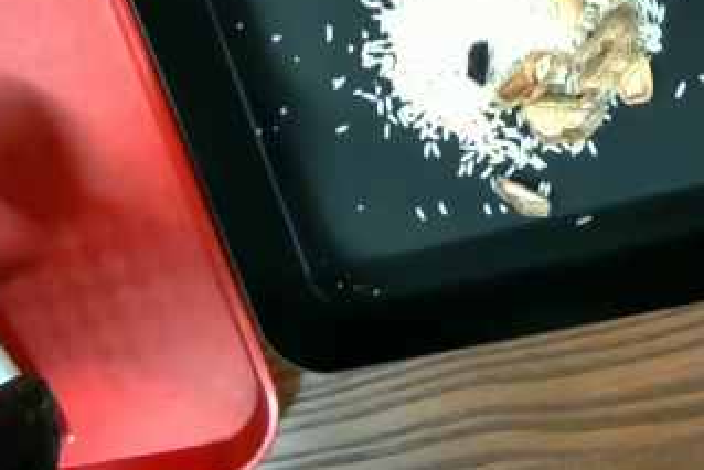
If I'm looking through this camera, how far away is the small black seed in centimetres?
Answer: 27.3
